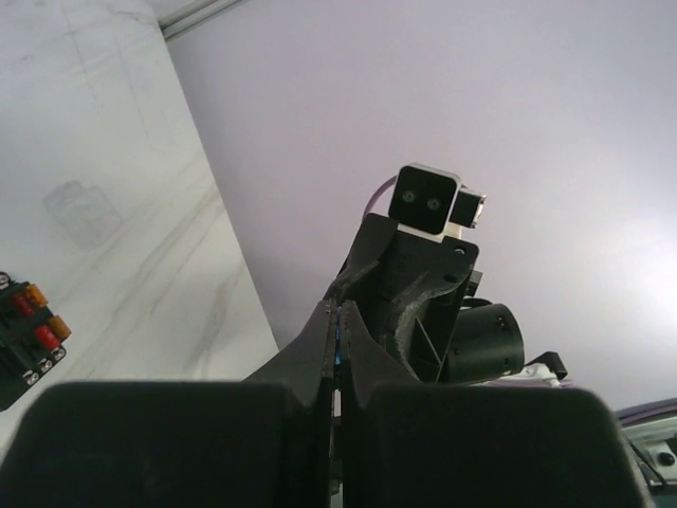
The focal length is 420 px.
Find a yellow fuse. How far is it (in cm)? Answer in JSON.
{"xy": [34, 293], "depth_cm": 31.8}
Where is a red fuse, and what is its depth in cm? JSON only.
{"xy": [48, 339], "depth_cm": 31.5}
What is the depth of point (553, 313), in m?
0.77
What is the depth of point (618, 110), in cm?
70.5
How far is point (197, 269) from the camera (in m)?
0.60
